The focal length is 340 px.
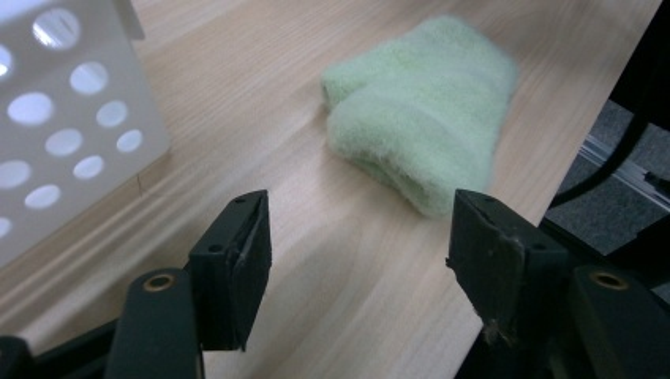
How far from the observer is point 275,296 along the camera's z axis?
0.124 m

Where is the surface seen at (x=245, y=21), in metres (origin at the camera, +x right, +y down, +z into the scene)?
(-0.048, -0.091, 0.183)

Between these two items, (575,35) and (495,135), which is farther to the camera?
(575,35)

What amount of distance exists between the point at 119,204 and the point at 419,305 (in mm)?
120

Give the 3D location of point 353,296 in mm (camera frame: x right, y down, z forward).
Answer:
(7, 40, 128)

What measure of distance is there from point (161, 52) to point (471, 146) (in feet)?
0.486

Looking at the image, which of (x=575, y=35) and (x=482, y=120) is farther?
(x=575, y=35)

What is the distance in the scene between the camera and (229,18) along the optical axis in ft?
0.599

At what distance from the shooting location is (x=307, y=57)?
179mm

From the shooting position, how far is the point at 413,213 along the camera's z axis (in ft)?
0.482

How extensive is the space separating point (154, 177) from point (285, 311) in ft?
0.243

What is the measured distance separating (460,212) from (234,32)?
0.151 meters

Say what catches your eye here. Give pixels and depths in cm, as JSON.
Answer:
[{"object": "mitten", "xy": [425, 119], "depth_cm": 12.9}]

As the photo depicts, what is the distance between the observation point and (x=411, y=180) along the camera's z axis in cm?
12.8

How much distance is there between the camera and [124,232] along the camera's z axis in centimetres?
12.5

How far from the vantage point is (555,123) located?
0.606 feet

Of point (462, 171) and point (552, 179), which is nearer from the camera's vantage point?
point (462, 171)

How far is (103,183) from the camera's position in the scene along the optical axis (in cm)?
12.2
